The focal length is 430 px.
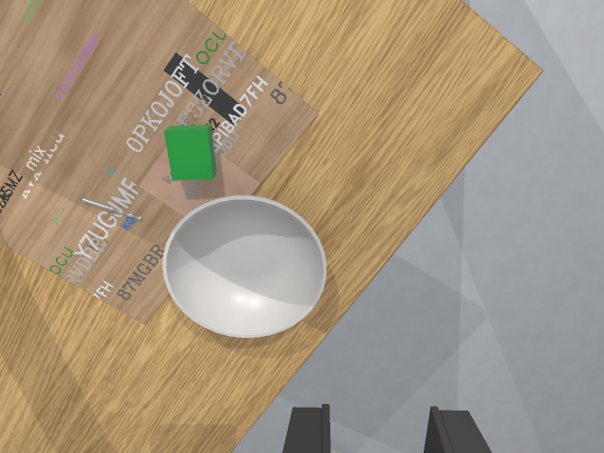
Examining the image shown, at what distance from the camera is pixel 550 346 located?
4.531 feet

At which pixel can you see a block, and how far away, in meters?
[191, 152], 0.345 meters

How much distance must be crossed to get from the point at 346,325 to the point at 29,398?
95.9 centimetres

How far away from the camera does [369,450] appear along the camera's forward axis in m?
1.550

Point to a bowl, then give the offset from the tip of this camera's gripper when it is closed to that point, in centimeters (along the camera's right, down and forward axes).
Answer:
[244, 266], offset (-7.2, -1.2, 30.2)

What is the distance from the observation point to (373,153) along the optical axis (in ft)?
1.220

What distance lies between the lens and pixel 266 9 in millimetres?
324

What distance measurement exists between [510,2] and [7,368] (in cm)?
114.2

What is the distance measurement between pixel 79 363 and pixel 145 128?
0.266m

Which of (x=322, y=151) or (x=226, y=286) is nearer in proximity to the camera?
(x=322, y=151)

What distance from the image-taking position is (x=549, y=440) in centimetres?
156.1

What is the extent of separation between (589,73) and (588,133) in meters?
0.153

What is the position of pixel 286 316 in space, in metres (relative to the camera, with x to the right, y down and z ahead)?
(-0.014, 0.083, 0.396)

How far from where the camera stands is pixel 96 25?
0.324 metres

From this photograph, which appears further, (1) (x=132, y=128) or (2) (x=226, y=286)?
(2) (x=226, y=286)

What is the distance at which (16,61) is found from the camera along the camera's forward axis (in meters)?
0.333

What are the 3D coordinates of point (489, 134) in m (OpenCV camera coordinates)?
(0.162, -0.080, 0.368)

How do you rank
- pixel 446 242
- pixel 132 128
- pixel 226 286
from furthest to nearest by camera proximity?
pixel 446 242, pixel 226 286, pixel 132 128

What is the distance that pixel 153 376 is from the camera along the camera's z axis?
0.465 meters
